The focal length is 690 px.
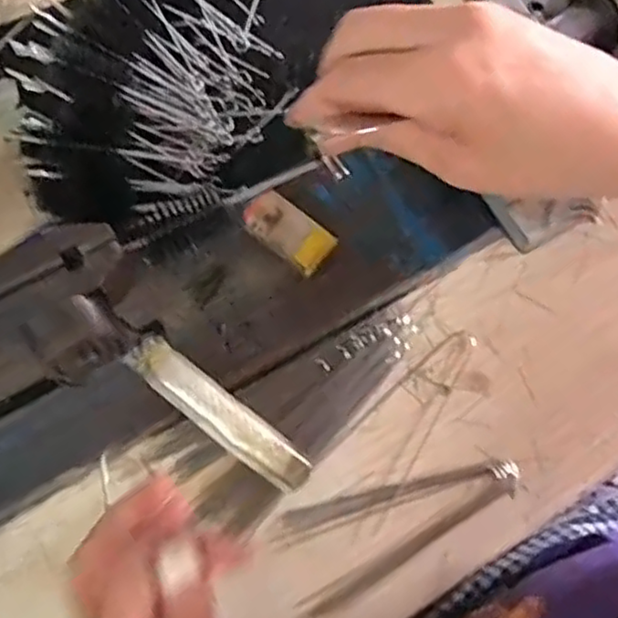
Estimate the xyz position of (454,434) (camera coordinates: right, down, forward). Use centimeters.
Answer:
(9.0, 7.7, 43.2)

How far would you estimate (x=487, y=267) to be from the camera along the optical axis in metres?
0.461

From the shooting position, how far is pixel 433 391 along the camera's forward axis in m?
0.439

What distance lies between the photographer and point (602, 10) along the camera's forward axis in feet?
1.091

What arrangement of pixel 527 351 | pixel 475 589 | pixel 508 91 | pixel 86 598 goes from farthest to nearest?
pixel 527 351
pixel 475 589
pixel 86 598
pixel 508 91

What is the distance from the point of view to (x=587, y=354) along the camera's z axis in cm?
44.7

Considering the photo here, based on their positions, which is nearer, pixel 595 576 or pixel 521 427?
pixel 595 576

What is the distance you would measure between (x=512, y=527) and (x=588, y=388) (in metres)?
0.101

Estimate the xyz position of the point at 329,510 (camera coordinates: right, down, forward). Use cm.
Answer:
(1.2, 11.8, 41.6)

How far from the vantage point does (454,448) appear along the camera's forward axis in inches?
16.87

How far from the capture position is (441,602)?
39.8 centimetres

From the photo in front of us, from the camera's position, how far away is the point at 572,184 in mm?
236

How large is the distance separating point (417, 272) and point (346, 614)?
198mm

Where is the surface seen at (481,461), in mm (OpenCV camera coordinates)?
(106, 93, 426)

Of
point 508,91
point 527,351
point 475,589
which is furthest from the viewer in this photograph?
point 527,351

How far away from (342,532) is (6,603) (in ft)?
0.619

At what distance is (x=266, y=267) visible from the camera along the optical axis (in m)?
0.406

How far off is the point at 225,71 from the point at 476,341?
251mm

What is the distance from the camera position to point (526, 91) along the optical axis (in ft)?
0.742

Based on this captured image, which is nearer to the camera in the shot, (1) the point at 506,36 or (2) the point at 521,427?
(1) the point at 506,36

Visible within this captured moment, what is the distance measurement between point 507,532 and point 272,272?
0.679ft

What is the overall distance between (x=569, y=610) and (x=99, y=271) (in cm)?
23.8

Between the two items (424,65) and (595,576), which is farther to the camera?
(595,576)
